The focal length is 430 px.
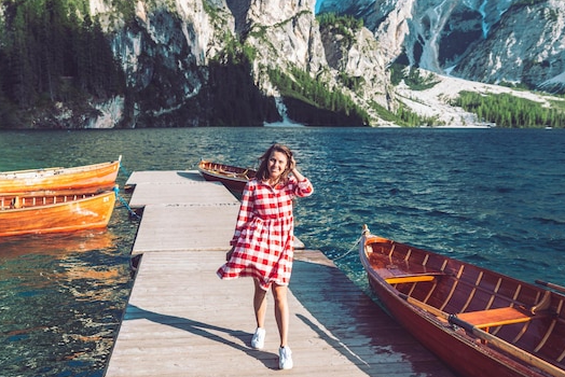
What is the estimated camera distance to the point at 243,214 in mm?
6318

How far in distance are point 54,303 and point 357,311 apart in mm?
8108

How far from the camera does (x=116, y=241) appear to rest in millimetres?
17276

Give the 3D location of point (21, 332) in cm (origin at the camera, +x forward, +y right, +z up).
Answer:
(978, -606, -334)

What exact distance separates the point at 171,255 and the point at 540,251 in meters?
16.7

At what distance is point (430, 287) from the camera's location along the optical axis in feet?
32.9

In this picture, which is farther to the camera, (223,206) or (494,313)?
(223,206)

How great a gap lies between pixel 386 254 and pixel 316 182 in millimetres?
25532

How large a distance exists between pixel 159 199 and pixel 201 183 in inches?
209

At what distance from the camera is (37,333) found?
9780 millimetres

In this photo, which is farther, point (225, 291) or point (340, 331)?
point (225, 291)

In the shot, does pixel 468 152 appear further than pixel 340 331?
Yes

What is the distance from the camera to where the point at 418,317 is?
7238 millimetres

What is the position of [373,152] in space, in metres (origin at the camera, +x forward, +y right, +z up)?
(72.29, 15.24, 6.08)

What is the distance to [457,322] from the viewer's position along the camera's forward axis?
662 centimetres

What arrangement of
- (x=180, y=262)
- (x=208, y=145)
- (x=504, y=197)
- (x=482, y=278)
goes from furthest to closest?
(x=208, y=145)
(x=504, y=197)
(x=180, y=262)
(x=482, y=278)

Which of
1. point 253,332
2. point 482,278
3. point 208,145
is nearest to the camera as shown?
point 253,332

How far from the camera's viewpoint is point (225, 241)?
1355 cm

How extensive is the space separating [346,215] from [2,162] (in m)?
35.6

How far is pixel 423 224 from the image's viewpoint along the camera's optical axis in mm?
23859

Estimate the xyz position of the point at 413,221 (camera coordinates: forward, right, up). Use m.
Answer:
(24.56, 7.40, -1.86)

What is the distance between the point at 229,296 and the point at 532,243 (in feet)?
57.3

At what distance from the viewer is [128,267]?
47.1 feet
